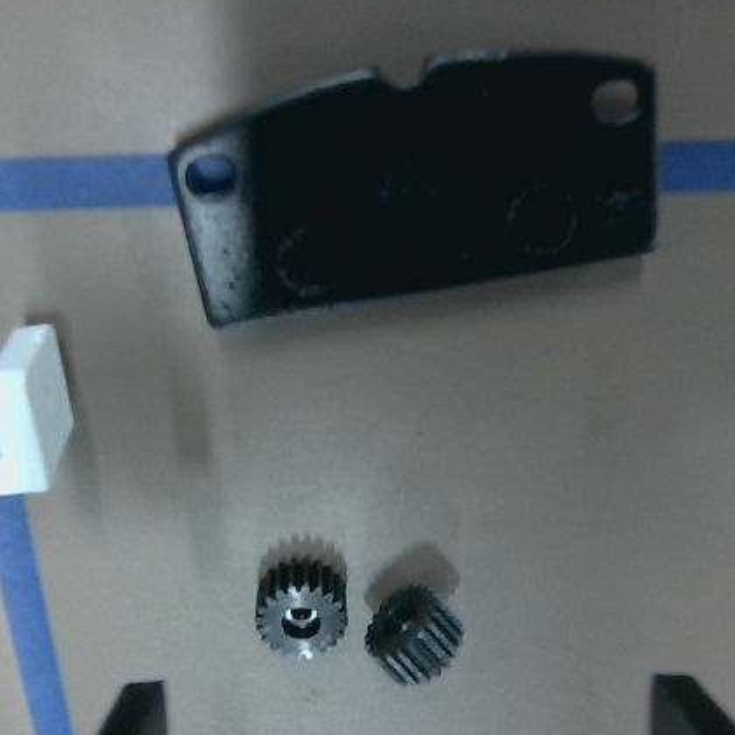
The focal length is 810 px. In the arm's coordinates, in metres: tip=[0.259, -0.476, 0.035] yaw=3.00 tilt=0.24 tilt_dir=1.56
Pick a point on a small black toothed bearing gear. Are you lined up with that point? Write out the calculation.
Small black toothed bearing gear: at (415, 632)
Where the gripper would land: (387, 590)
Error right in the image ≈ 0.006 m
Error up in the image ≈ -0.006 m
Image right, in the arm's axes = (cos(yaw), sin(yaw)) = (cos(3.00), sin(3.00)) = (-0.990, 0.141)
Image up, in the arm's axes = (-sin(yaw), cos(yaw)) = (-0.141, -0.990)
Move = error right × image right + error up × image up = 0.006 × (-0.990, 0.141) + (-0.006) × (-0.141, -0.990) = (-0.005, 0.007) m
Goal = tip + move = (0.259, -0.476) + (-0.005, 0.007) = (0.254, -0.469) m
Distance to move = √((-0.005)² + 0.007²) = 0.009 m
Lined up (within 0.02 m)? 0.009 < 0.02, so yes
